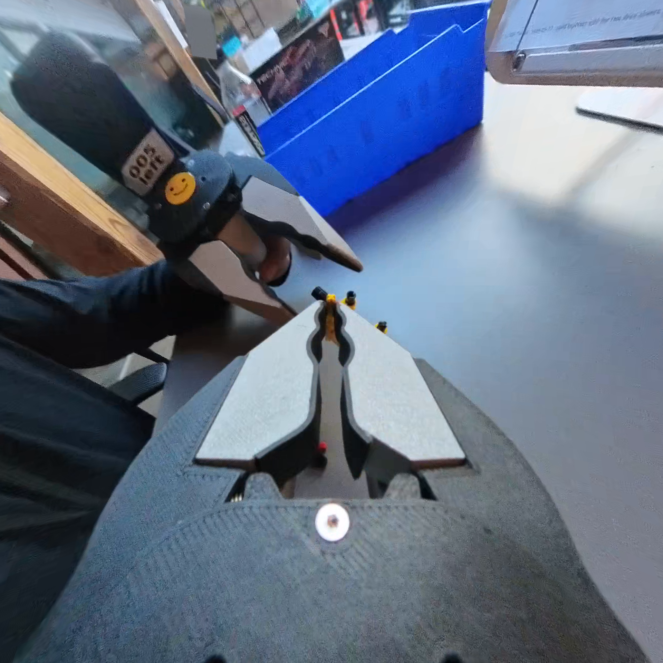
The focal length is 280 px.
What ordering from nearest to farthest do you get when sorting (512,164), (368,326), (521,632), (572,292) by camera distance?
(521,632), (368,326), (572,292), (512,164)

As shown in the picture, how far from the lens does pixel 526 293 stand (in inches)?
7.54

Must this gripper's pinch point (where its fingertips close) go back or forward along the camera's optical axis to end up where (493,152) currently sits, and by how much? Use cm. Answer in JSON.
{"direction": "forward", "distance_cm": 14.6}

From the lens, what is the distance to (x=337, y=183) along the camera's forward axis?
1.191 ft

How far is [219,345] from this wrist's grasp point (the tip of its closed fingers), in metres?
0.233

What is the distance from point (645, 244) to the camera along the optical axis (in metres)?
0.173

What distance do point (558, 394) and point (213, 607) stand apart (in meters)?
0.178

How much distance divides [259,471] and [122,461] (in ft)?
1.200

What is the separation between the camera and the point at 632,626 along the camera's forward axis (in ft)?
0.328

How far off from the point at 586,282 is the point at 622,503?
0.126 m

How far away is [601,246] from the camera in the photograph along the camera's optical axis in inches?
7.30

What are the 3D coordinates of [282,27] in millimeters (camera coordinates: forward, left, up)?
(4818, 852, 5272)

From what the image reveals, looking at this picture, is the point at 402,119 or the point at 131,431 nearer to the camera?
the point at 402,119

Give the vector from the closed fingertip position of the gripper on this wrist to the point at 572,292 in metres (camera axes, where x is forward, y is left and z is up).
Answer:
(0.024, -0.153, 0.011)

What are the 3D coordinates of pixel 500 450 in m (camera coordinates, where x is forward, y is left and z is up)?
(0.067, -0.040, -0.029)

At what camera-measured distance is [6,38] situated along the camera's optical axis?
2782mm

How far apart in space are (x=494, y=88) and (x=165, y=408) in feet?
1.932

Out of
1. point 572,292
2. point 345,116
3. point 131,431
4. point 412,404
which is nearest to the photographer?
point 412,404

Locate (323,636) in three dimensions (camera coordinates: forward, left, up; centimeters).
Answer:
(3.8, 0.1, -4.2)

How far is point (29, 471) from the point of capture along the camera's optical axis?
0.259m

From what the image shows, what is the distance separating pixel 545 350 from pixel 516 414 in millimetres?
45

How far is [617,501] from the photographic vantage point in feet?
0.389

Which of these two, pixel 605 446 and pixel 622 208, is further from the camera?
pixel 622 208

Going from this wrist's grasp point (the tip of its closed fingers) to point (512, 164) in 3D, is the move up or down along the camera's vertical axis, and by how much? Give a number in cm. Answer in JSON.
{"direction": "up", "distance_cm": 15.1}

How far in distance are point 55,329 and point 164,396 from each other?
0.517 ft

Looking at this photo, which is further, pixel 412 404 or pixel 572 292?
pixel 572 292

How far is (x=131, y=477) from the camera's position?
60 millimetres
